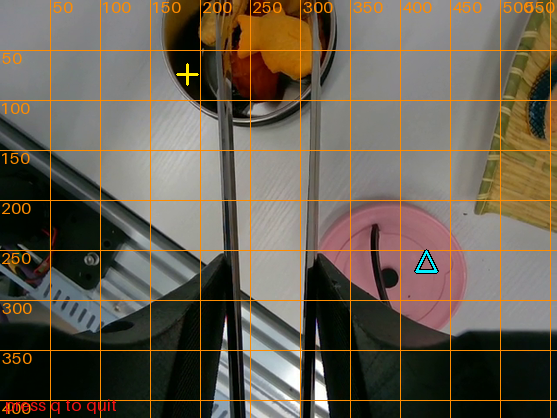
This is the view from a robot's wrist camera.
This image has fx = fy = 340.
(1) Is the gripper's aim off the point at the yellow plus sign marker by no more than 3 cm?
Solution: No.
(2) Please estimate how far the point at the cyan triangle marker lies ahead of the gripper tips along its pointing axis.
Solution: 6.5 cm.
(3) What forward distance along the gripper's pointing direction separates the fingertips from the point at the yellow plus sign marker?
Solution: 16.6 cm.
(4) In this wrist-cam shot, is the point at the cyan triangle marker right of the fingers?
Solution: Yes.
